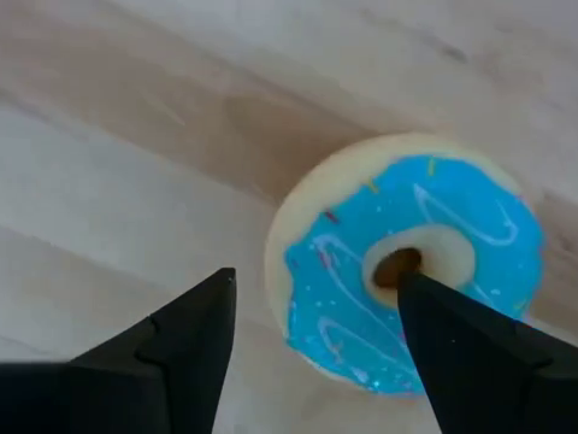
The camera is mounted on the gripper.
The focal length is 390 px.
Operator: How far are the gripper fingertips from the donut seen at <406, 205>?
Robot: 3.2 cm
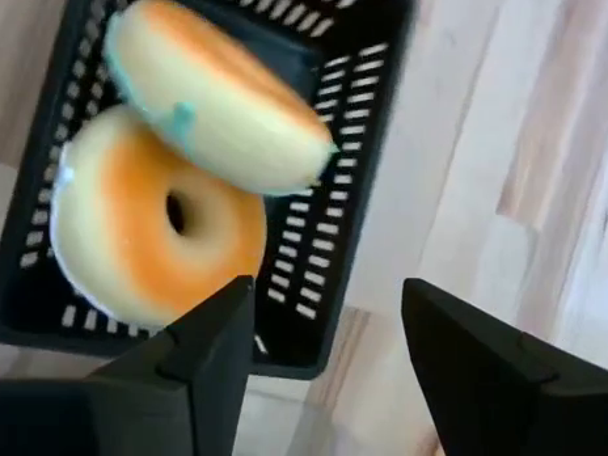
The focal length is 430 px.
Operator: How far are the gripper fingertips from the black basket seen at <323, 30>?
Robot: 13.6 cm
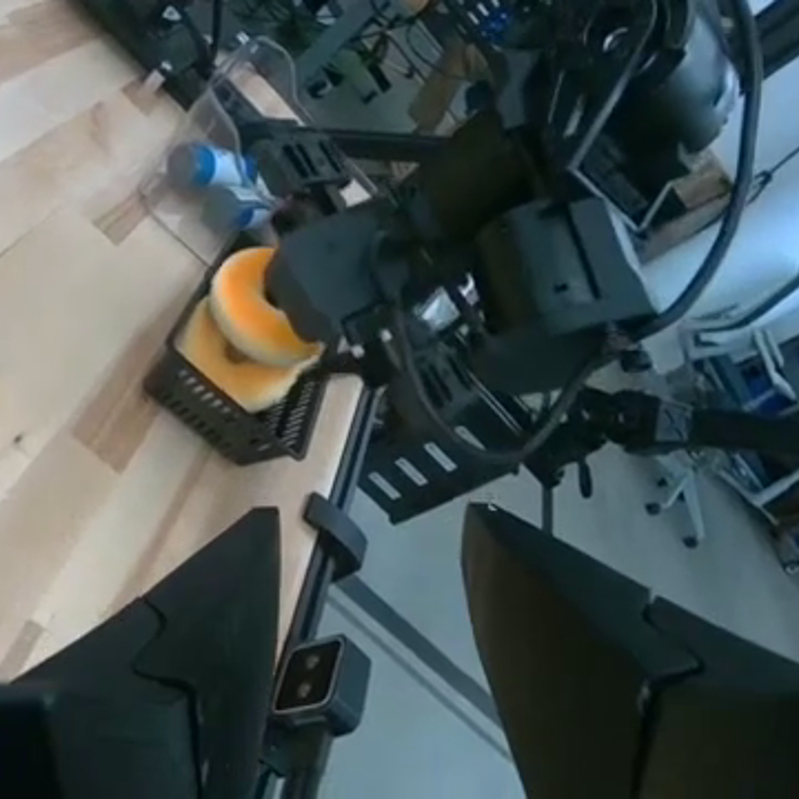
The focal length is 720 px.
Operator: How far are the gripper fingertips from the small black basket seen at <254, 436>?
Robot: 34.2 cm
